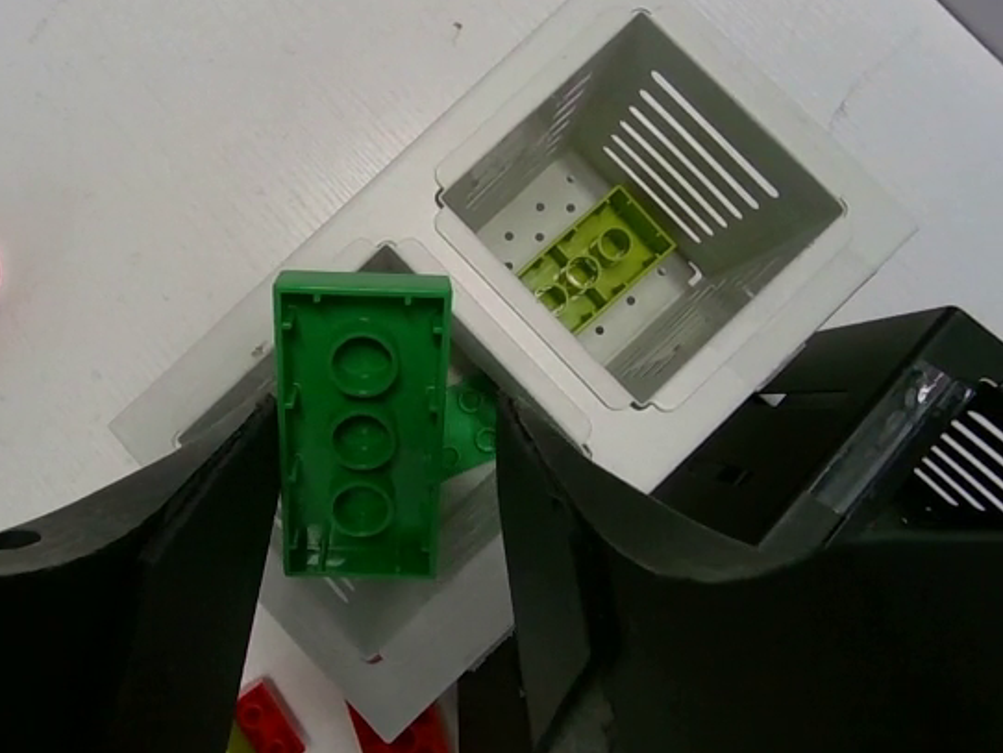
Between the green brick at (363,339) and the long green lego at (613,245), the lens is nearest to the green brick.
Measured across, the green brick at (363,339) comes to 0.03 m.
